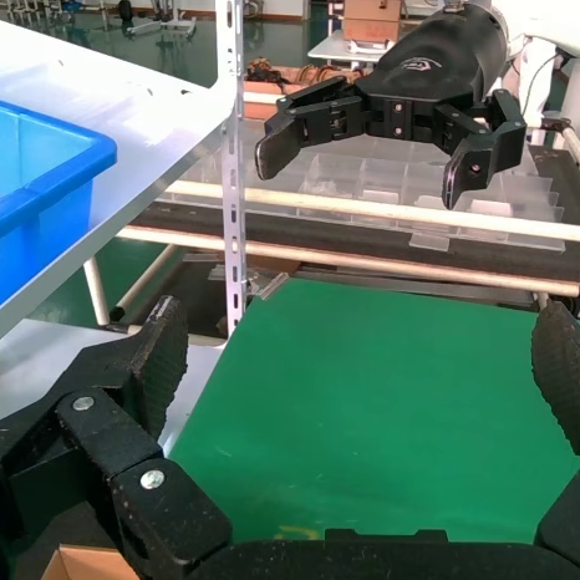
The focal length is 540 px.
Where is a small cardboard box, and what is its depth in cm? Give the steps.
Pixel: (370, 13)
Edges: (344, 18), (400, 19)
Apparent span = √((400 - 344)² + (19 - 18)²) = 56 px
Actual span ≈ 34.4 cm
Depth = focal length × actual span / apparent span = 540 × 34.4 / 56 = 331.7 cm
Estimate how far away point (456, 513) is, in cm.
52.8
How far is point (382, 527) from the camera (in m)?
0.512
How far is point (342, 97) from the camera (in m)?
0.334
